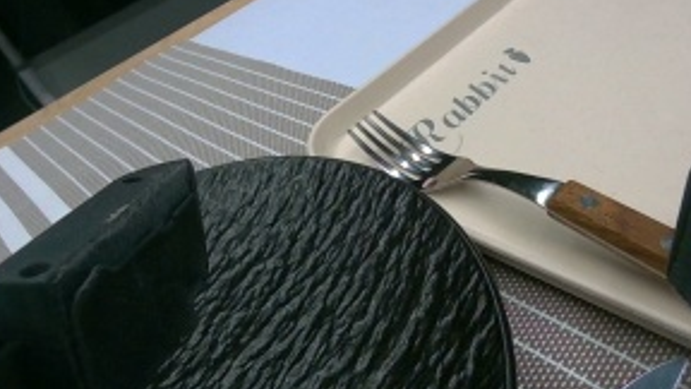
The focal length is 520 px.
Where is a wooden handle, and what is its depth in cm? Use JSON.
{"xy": [601, 217], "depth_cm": 15.7}
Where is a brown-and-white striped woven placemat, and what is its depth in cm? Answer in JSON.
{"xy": [212, 106], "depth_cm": 32.3}
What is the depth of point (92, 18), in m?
1.585
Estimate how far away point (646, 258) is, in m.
0.148
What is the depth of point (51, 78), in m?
1.518
